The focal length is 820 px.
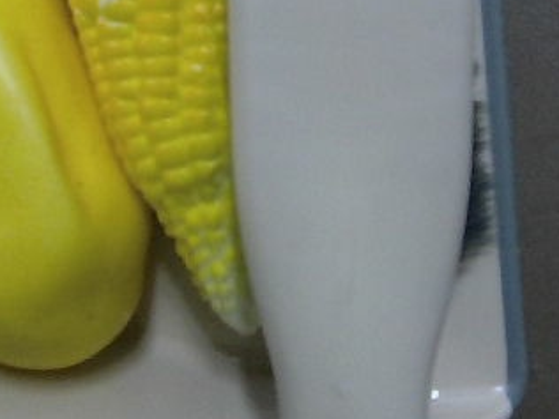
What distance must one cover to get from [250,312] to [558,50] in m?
0.091

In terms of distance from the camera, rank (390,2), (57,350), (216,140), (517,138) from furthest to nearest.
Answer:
(517,138)
(57,350)
(216,140)
(390,2)

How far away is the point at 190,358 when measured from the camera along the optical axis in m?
0.189

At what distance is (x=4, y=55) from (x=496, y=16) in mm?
103

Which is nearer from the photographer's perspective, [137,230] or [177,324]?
[137,230]

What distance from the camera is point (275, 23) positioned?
0.385 feet

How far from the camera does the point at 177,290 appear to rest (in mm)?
190

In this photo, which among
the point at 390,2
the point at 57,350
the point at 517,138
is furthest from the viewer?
the point at 517,138

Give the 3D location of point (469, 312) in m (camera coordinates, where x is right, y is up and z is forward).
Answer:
(0.042, -0.022, 0.183)

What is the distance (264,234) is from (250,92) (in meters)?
0.021

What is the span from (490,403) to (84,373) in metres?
0.089

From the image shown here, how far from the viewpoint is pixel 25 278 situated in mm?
150

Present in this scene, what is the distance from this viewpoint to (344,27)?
11.7 centimetres

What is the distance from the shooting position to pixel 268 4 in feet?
0.384

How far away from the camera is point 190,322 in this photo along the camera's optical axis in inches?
7.50

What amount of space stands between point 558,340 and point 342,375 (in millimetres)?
83

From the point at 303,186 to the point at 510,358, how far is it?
8.9 centimetres

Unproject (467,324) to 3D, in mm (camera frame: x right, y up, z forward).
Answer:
(41, -25, 183)

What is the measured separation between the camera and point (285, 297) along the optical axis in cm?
12.5

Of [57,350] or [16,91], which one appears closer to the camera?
[16,91]

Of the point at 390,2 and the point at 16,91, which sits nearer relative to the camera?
the point at 390,2

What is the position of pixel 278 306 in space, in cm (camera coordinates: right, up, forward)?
(0.0, -1.5, 12.6)

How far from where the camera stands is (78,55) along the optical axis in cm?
15.4
